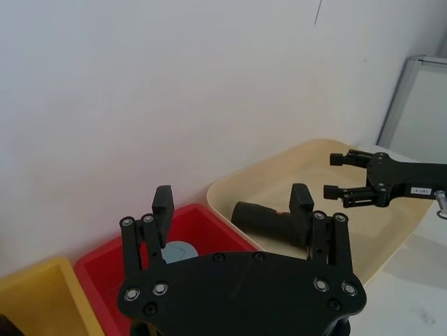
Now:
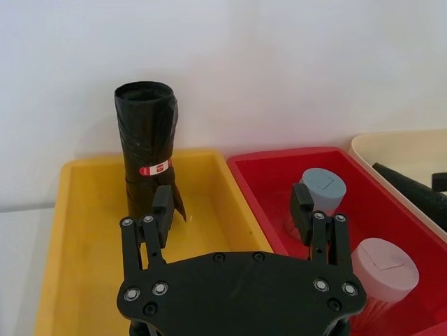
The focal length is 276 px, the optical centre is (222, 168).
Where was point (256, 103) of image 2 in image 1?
[84, 201]
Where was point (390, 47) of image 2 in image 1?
[204, 110]
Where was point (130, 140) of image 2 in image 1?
out of view
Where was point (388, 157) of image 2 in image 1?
[247, 192]
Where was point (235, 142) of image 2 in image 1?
[78, 241]
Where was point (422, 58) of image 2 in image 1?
[238, 109]
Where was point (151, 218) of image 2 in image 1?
on the gripper
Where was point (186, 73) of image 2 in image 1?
out of view
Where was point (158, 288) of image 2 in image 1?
on the gripper
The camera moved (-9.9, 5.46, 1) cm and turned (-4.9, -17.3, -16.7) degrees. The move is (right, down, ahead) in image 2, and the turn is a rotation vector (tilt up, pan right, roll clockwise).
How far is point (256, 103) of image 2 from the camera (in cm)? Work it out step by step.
Match in image 1: (84, 201)
Lens distortion: small
Without the rotation = (84, 201) rotated by (4.9, 17.3, 16.7) degrees = (176, 150)
Parallax in x = 176 - 256 = -80 px
Pixels from centre = 176 - 222 = -46 px
Depth = (focal length × move right - pixels from centre × move ahead) / parallax = (276 × (-9.9) - (-46) × 1) / (-80) = (-2732.4 - (-46)) / (-80) = -2686.4 / (-80) = 33.6 cm
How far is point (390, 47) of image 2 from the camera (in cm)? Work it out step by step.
Match in image 1: (204, 110)
Lens distortion: small
Without the rotation = (204, 110) rotated by (4.9, 17.3, 16.7) degrees = (310, 92)
Parallax in x = 310 - 390 = -80 px
Pixels from centre = 310 - 222 = 88 px
Depth = (focal length × move right - pixels from centre × move ahead) / parallax = (276 × (-9.9) - 88 × 1) / (-80) = (-2732.4 - 88) / (-80) = -2820.4 / (-80) = 35.3 cm
